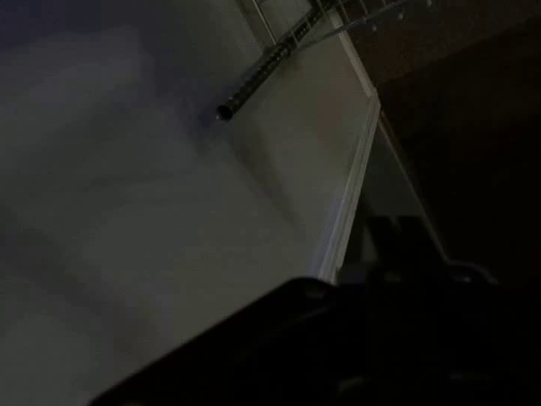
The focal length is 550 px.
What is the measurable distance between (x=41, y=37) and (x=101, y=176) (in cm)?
14.1

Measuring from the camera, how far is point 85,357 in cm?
44.7

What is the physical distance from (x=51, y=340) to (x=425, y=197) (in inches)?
67.68

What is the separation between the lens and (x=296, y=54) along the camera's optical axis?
1.15 meters

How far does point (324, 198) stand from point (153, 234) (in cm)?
49.8

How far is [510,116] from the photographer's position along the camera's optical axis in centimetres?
178.2

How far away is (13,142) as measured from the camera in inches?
18.31

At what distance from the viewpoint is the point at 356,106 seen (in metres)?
1.44

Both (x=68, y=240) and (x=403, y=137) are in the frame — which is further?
(x=403, y=137)

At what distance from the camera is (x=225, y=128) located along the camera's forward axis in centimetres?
78.5

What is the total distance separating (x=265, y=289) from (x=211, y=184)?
15.3 cm

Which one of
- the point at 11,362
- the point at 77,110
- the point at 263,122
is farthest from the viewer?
the point at 263,122

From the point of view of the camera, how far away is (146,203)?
22.77 inches

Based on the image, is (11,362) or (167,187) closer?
(11,362)

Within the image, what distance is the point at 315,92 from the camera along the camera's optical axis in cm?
118.5

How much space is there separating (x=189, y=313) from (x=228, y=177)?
230mm

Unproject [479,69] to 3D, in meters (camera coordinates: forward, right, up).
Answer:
(1.736, 0.667, 0.427)

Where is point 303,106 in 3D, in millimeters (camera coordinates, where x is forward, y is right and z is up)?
(1091, 65, 192)

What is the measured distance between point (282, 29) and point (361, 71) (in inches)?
19.83

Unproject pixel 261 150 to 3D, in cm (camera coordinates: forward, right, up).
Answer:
(86.0, -1.4, 8.1)

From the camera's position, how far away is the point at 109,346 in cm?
47.2

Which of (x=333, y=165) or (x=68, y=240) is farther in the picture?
(x=333, y=165)

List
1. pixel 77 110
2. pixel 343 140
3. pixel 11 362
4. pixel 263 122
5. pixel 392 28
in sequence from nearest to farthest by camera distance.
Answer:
pixel 11 362 < pixel 77 110 < pixel 263 122 < pixel 343 140 < pixel 392 28
